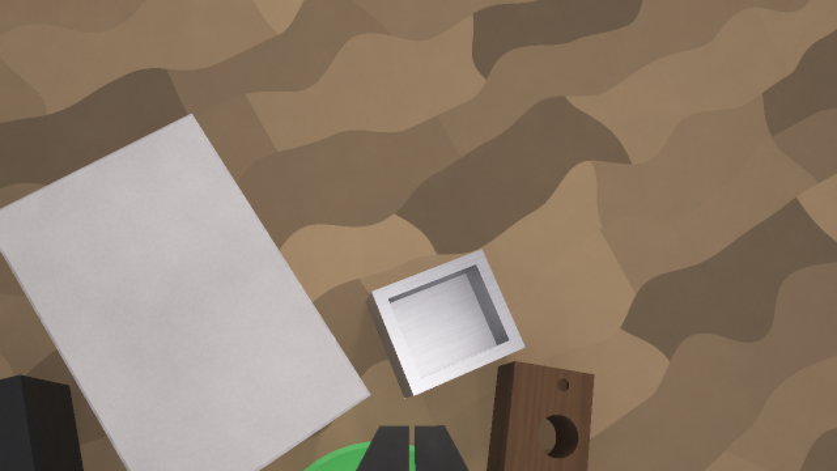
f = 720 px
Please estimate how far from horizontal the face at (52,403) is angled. 90 deg
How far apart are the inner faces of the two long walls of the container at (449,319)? 5.1 cm
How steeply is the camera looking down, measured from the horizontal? 72 deg
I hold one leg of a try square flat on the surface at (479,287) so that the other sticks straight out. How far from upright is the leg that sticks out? 88 deg
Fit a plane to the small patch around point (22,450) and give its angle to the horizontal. 0 deg
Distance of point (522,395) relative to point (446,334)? 6.3 cm
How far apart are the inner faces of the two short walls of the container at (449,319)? 6.0 cm
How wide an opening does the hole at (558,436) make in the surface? 2.5 cm
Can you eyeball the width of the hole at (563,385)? 0.8 cm
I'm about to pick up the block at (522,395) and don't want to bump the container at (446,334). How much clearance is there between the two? 0.5 cm
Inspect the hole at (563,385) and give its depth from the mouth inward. 0.4 cm
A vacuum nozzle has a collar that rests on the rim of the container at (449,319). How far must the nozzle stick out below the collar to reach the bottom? 2.7 cm
